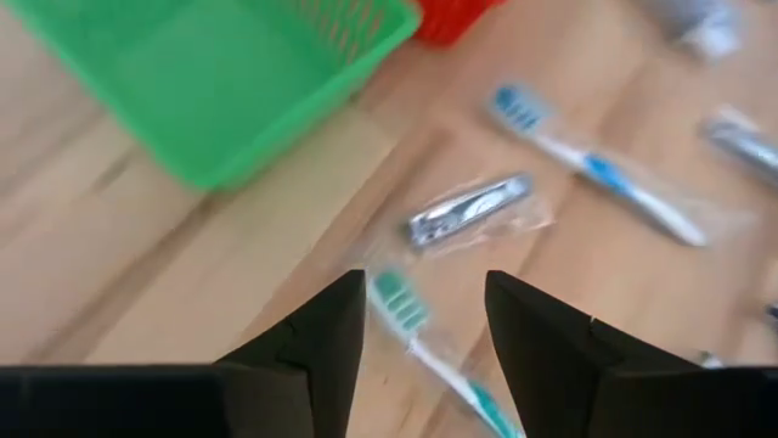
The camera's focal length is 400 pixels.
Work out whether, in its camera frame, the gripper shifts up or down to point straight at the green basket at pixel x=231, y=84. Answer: up
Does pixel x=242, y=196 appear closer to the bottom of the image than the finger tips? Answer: no
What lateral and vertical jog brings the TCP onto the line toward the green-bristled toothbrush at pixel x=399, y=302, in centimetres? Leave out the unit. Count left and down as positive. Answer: 0.7, 4.6
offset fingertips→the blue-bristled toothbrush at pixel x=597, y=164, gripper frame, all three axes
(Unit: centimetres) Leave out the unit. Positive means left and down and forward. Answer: -10.7, -1.0, 12.7
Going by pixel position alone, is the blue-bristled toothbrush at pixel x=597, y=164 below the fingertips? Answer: no
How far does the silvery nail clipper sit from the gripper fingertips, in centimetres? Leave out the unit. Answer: 10.4
